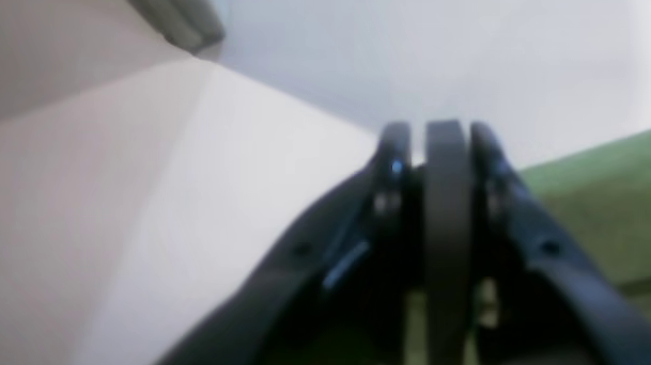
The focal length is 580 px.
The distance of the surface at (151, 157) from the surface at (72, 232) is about 4.3 centimetres.
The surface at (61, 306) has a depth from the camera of 24.9 centimetres.
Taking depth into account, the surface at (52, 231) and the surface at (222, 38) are 10.4 centimetres apart.
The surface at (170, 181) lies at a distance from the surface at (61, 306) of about 6.3 centimetres.
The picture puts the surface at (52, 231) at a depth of 25.7 centimetres.
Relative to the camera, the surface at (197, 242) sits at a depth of 24.3 centimetres.
